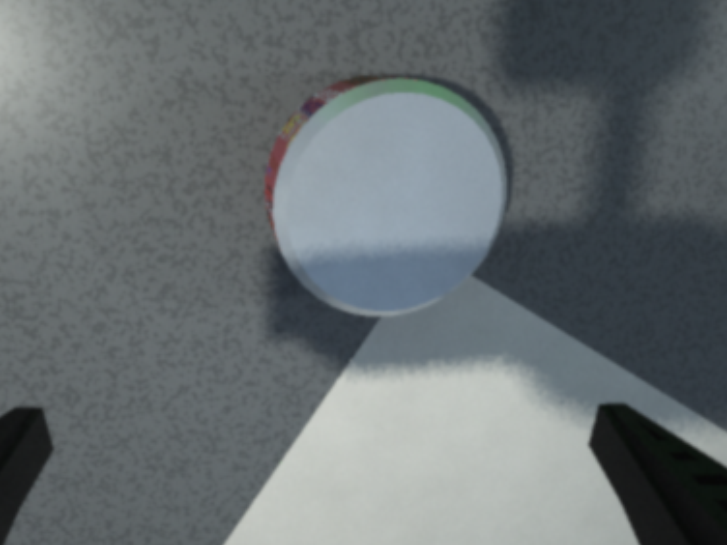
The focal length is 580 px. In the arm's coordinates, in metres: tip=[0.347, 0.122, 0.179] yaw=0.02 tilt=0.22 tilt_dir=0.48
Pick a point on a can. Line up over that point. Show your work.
Can: at (385, 194)
Spot straight below the gripper: (257, 225)
Error right in the image ≈ 0.040 m
Error up in the image ≈ 0.019 m
Image right, in the arm's axes = (cos(yaw), sin(yaw)) = (cos(0.02), sin(0.02)) = (1.000, 0.020)
Image up, in the arm's axes = (-sin(yaw), cos(yaw)) = (-0.020, 1.000)
Move = error right × image right + error up × image up = 0.040 × (1.000, 0.020) + 0.019 × (-0.020, 1.000) = (0.040, 0.020) m
New position = tip + move = (0.347, 0.122) + (0.040, 0.020) = (0.387, 0.142) m
Length of the move = √(0.040² + 0.020²) = 0.045 m
Lined up before the move (within 0.02 m)? 0.045 ≥ 0.02, so no
